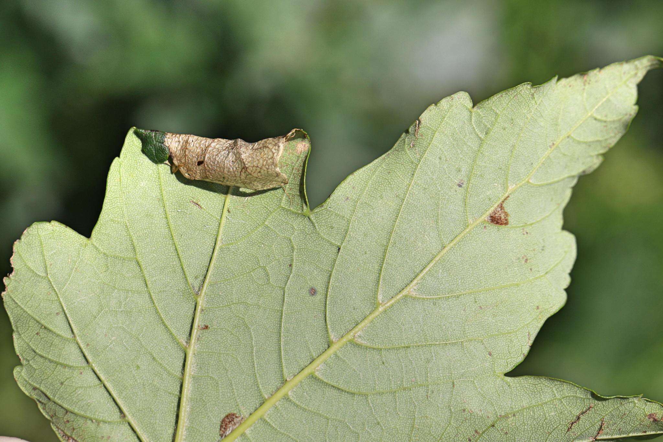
**If I'm looking through this camera, how far away is the spot at (201, 211)?
[A] 4.2 in
[B] 8.0 in
[C] 29.0 in
[D] 15.3 in**
[A]

**Tell me the distance from the viewpoint to the spot at (159, 142).
[A] 0.9 in
[B] 2.5 in
[C] 1.5 in
[D] 4.2 in**
[D]

**What's the distance to the spot at (324, 291) from the camera position?
[A] 4.2 in
[B] 2.3 in**
[A]

**What's the range from the camera to the dried brown leaf roll?
[A] 0.5 in
[B] 2.0 in
[C] 1.0 in
[D] 4.1 in**
[D]

**Depth to the spot at (226, 299), please.
[A] 4.2 in
[B] 2.0 in**
[A]

